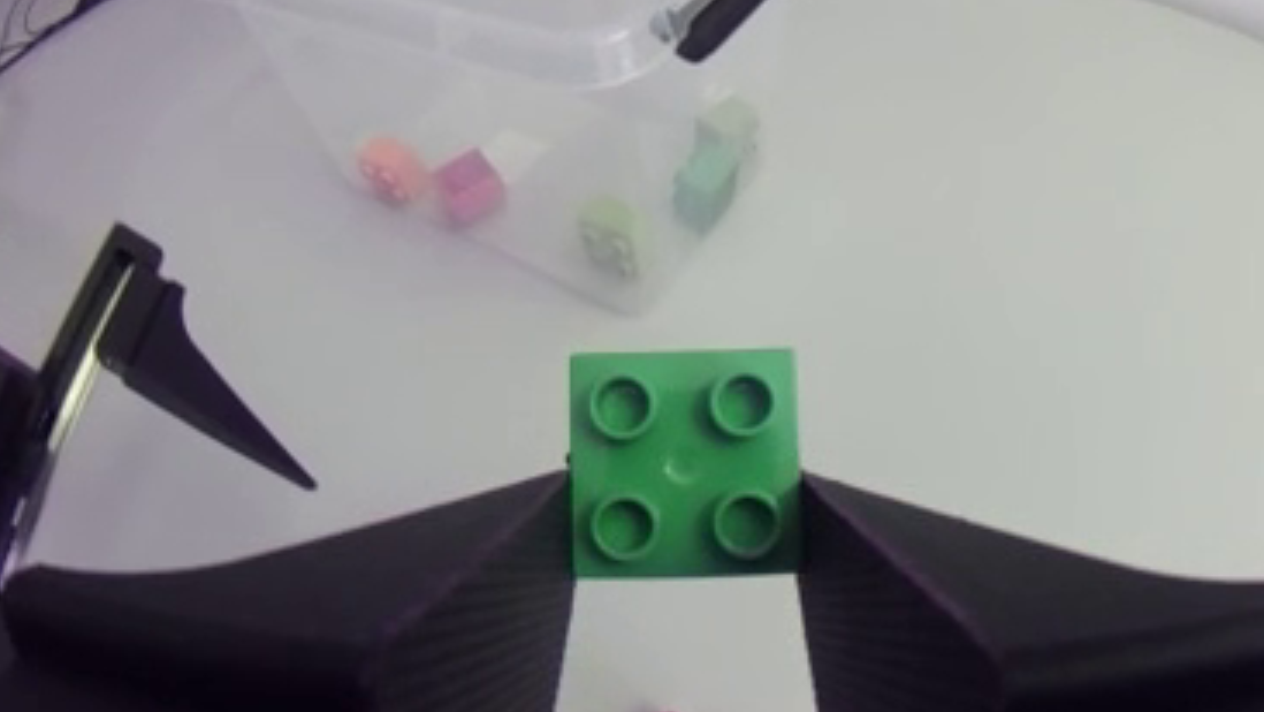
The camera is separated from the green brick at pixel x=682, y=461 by 108 millimeters.
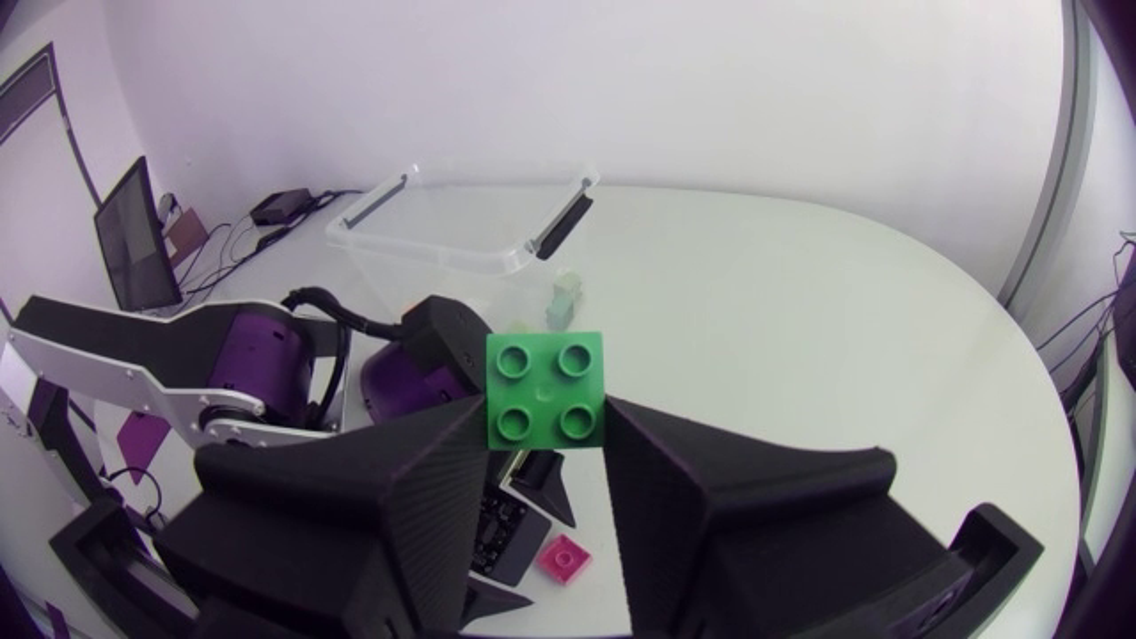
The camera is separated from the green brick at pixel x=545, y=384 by 109 millimeters.
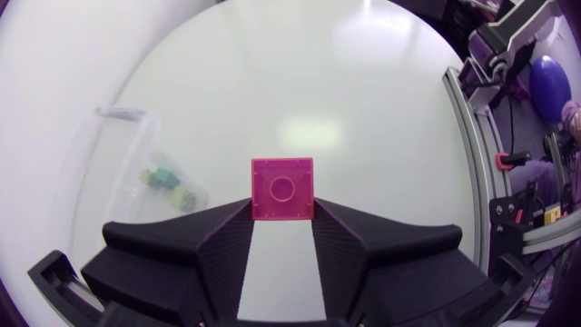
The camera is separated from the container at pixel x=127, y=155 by 133 millimeters.
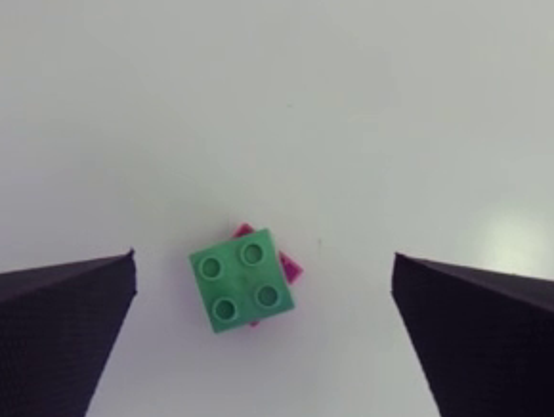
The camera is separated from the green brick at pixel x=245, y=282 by 153 millimeters.
